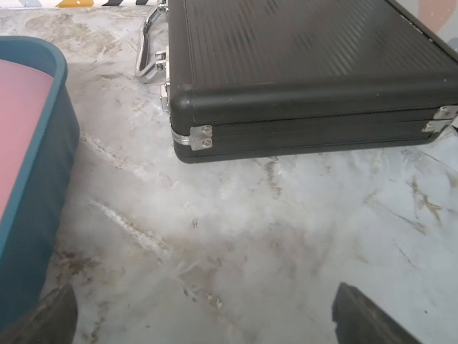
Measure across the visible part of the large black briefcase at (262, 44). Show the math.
Real size ≈ 25.2 cm
Edge pixels: (139, 54), (430, 31)
Apparent size = sqrt((430 - 139)^2 + (54 - 31)^2) = 292 px
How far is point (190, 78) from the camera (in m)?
0.173
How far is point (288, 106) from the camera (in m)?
0.171
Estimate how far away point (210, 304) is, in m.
0.155
